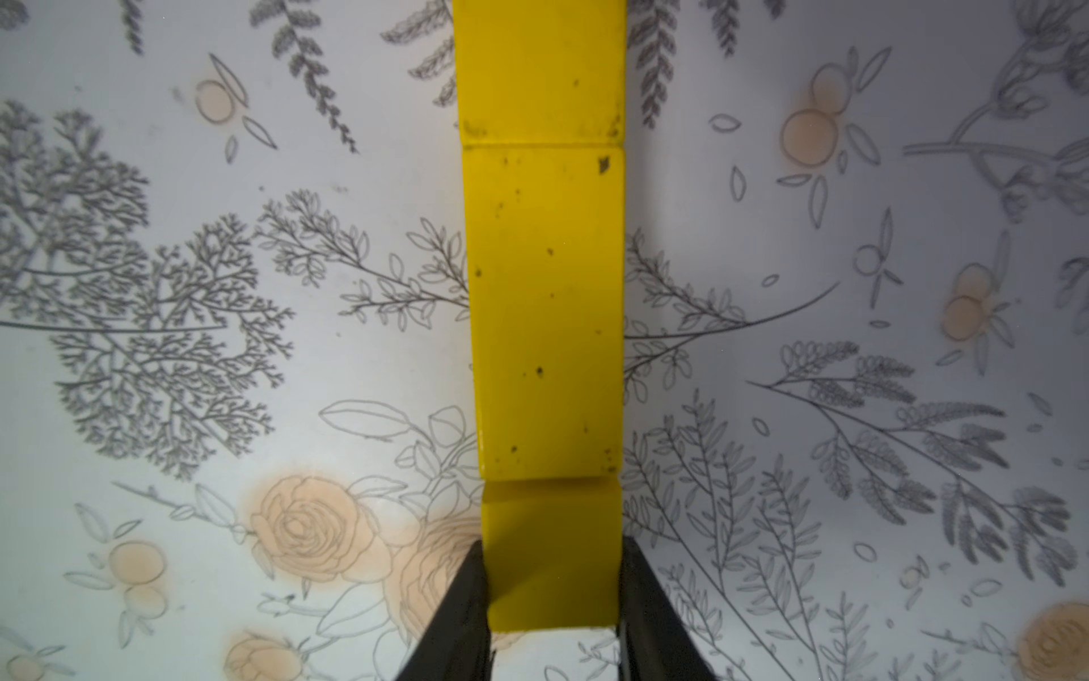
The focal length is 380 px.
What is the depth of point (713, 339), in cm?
9.3
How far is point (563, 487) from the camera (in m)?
0.080
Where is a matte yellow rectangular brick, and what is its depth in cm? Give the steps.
Position in the image: (551, 518)
Edges: (549, 481), (558, 628)
Apparent size = sqrt((558 - 549)^2 + (628 - 481)^2) = 147 px
True size ≈ 3.2 cm
Distance = focal length * true size / apparent size = 380 * 3.2 / 147 = 8.3 cm
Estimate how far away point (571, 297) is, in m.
0.073
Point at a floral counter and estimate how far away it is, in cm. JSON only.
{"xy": [178, 294], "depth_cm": 8.5}
